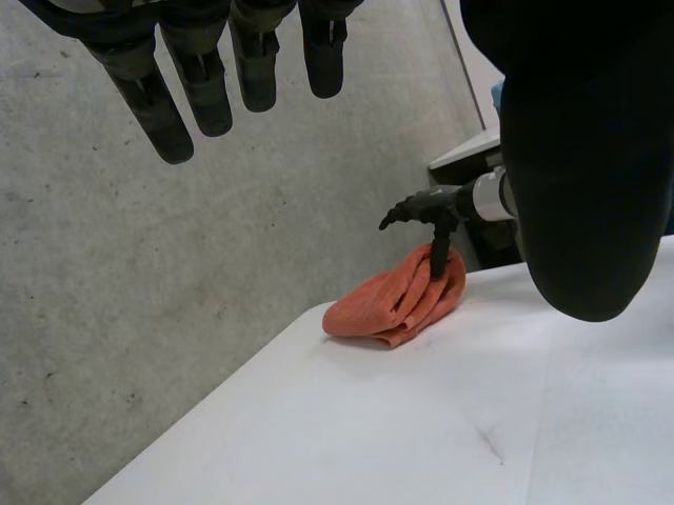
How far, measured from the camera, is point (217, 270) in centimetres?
78.5

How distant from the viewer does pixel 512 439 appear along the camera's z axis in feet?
1.127

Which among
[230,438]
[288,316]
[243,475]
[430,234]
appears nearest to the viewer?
[243,475]

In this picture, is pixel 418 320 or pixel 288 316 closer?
pixel 418 320

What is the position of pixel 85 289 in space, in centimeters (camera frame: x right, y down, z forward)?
(-36.6, 4.9, 59.6)

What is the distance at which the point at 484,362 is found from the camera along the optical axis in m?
0.464

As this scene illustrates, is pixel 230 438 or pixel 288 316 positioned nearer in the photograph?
pixel 230 438

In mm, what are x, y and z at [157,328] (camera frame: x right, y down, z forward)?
(-293, 118, 669)

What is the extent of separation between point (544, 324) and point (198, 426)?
0.498 meters

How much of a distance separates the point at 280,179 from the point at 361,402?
63.1 centimetres

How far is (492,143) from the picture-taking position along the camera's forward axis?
1.578 metres

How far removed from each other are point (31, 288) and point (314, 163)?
2.353 ft

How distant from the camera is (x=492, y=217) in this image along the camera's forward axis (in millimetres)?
550

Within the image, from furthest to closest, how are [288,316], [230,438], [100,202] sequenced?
[288,316], [100,202], [230,438]

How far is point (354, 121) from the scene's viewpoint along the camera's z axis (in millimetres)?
1317

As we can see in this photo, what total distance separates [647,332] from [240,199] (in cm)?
71.8

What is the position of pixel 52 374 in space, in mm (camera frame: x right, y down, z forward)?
(-378, 156, 542)

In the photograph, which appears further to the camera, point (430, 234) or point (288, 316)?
point (430, 234)

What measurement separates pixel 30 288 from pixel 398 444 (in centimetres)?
50.8

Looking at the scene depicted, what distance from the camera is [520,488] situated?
296 mm

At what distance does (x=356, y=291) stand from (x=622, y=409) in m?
0.447

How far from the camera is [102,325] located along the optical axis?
0.604m

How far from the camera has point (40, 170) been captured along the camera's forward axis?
581 millimetres
